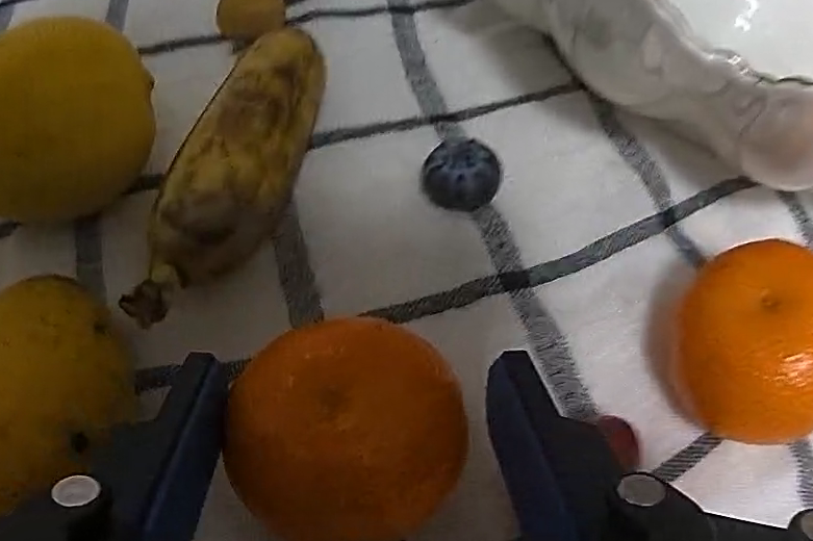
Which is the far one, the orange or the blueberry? the blueberry
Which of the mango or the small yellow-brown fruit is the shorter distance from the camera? the mango
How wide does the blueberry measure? 2.1cm
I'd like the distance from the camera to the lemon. 13.6cm
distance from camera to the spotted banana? 15.1cm
